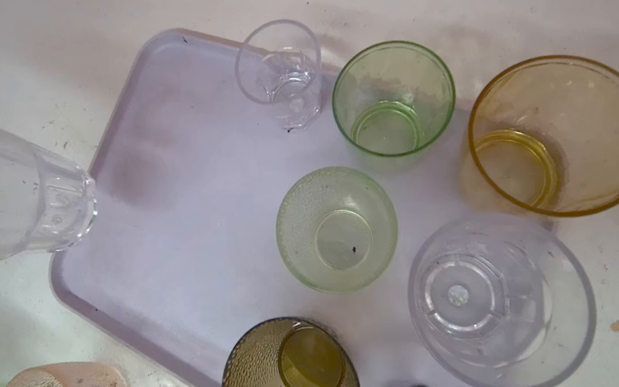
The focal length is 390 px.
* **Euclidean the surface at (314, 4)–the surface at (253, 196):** 18.0 centimetres.
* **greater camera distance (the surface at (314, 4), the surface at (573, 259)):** The surface at (314, 4).
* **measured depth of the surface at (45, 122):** 38.8 centimetres.
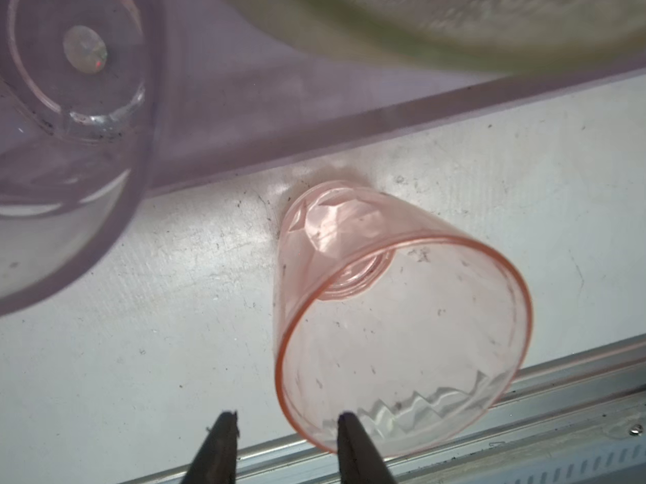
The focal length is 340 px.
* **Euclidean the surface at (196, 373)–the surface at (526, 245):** 18.8 centimetres.
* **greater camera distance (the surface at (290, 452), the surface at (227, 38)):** The surface at (290, 452).
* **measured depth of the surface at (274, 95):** 13.1 centimetres.
